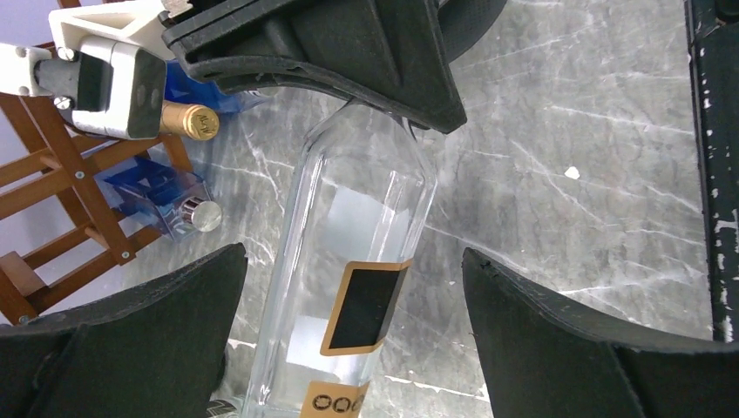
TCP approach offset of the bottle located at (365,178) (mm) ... 33
